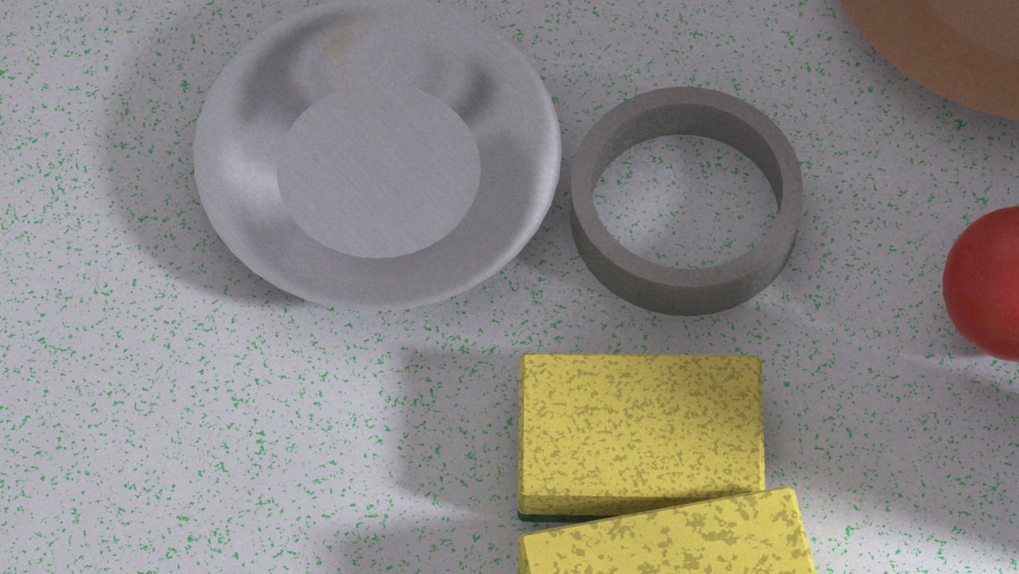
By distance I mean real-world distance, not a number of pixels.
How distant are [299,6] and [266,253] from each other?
128 millimetres

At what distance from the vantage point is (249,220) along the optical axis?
1.38 metres

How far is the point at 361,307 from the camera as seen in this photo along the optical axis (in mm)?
1353

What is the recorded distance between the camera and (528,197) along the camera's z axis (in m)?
1.38

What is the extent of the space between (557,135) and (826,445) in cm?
16.6

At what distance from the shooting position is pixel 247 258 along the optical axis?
4.473ft

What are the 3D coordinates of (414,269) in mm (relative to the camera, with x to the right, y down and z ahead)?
(-37, -7, 1373)

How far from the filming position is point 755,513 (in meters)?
1.29

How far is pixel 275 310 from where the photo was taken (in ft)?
4.51

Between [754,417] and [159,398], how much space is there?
0.760 ft

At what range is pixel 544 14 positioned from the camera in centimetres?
144.3

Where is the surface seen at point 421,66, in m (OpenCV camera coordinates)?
(-0.036, -0.090, 1.420)

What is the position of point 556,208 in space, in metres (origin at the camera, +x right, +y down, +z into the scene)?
(0.019, -0.031, 1.398)

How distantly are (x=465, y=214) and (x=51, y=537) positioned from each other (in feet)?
0.69

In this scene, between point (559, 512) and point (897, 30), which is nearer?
point (559, 512)

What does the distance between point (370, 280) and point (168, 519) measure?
4.90 inches

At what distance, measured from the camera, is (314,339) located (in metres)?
1.37

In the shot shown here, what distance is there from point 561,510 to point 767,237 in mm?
139

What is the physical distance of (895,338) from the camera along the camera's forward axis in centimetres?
137.0
